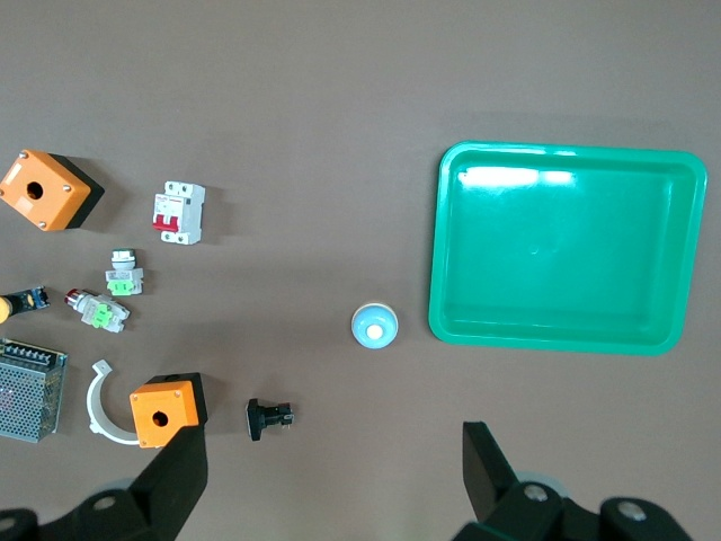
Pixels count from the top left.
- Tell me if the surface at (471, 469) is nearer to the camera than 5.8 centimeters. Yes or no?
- no
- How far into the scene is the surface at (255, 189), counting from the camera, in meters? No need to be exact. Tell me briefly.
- The surface at (255, 189) sits 0.59 meters from the camera.
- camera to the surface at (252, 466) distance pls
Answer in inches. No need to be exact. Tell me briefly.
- Relative to the camera, the surface at (252, 466) sits at a depth of 26 inches.
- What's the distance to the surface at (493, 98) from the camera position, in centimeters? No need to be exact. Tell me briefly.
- In this image, the depth of the surface at (493, 98) is roughly 56 centimeters.
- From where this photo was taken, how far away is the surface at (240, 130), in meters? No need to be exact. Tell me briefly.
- The range from the camera to the surface at (240, 130) is 0.58 meters.
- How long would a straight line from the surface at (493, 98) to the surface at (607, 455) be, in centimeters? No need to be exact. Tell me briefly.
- The 3D distance between the surface at (493, 98) and the surface at (607, 455) comes to 53 centimeters.
